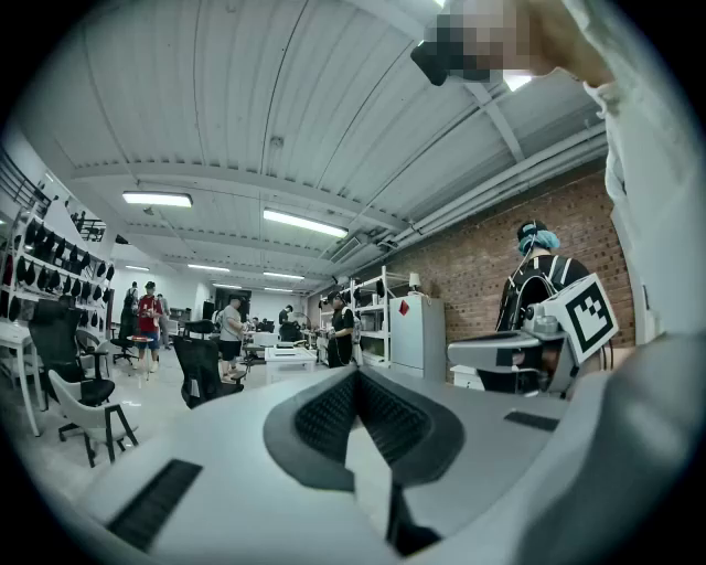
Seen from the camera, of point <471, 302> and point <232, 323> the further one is point <232, 323>.
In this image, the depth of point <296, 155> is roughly 4.9 feet.
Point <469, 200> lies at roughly 5.2 feet from the camera.
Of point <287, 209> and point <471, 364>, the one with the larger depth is point <287, 209>.
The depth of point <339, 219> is 8.8 feet.
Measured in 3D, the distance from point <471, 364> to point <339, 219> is 9.2 feet.
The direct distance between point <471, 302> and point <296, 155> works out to 8.7 feet.
